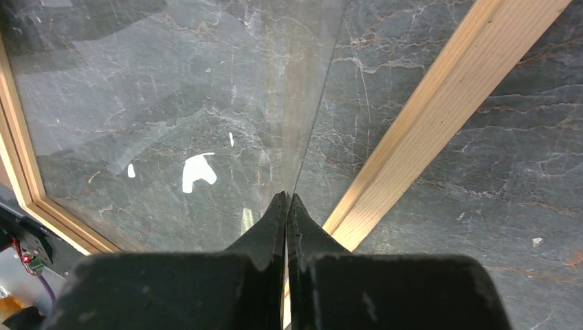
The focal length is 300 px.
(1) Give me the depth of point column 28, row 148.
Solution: About 0.310 metres.
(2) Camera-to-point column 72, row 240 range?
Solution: Looks like 0.338 metres.
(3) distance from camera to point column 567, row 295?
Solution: Roughly 0.145 metres.
